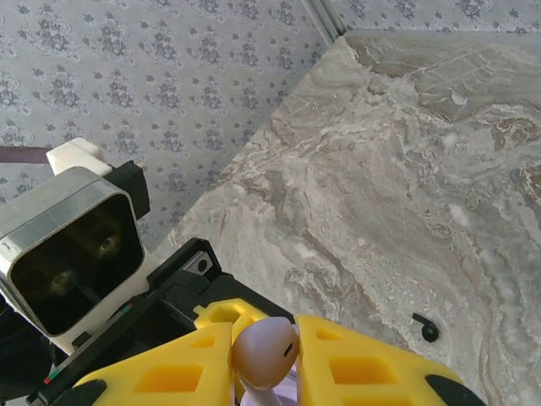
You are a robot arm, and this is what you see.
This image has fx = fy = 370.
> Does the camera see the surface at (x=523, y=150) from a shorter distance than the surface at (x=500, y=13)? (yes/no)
Yes
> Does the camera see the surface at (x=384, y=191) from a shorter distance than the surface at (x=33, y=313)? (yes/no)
No
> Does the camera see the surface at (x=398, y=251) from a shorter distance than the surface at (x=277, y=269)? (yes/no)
Yes
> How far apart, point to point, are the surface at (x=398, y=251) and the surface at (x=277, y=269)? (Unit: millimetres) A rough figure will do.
168 mm
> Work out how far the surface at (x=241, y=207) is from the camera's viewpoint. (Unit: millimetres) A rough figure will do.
639 mm
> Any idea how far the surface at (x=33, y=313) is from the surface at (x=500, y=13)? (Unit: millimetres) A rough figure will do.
639 mm
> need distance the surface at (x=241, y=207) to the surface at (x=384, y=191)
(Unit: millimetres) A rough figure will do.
252 mm
